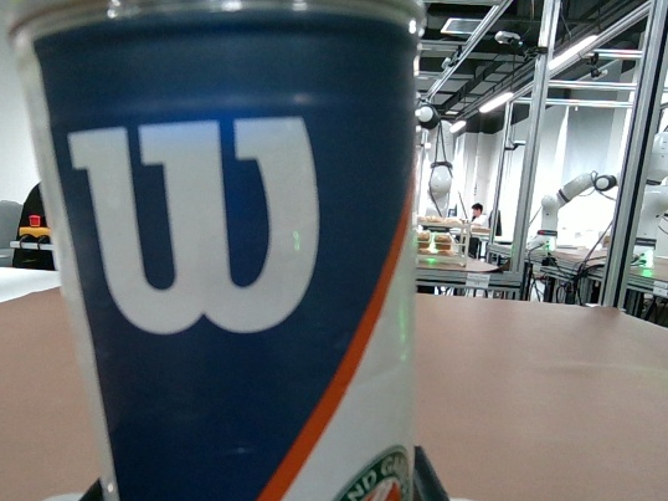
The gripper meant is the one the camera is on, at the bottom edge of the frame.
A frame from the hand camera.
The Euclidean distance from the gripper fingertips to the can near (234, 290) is 11.0 centimeters.
